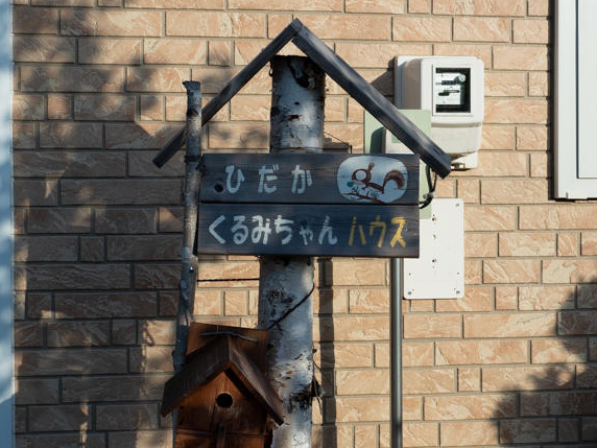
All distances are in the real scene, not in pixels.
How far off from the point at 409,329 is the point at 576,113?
1127mm

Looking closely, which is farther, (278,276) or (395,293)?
(395,293)

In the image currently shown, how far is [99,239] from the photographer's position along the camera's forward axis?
11.0 ft

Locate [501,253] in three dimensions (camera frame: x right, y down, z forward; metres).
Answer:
(0.83, 0.12, 3.54)

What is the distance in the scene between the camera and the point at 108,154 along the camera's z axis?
3.34m

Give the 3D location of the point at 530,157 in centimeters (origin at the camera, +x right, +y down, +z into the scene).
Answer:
(96, -28, 356)

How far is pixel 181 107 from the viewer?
11.0 ft

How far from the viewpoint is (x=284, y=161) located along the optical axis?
7.78 feet

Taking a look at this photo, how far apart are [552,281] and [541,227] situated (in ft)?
0.76

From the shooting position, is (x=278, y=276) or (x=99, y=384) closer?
(x=278, y=276)

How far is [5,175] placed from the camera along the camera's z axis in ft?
10.8

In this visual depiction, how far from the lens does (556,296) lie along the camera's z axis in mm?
3570

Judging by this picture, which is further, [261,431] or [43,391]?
[43,391]

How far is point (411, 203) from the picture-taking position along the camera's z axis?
2362 millimetres

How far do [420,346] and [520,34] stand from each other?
1.34 metres

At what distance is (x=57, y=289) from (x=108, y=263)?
0.22m

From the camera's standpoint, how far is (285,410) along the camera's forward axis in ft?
7.97

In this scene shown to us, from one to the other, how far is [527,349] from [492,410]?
0.96 feet

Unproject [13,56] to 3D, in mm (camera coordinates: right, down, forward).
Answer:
(-1101, -644, 3284)

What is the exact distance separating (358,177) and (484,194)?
4.28 ft

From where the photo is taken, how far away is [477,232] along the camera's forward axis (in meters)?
3.53
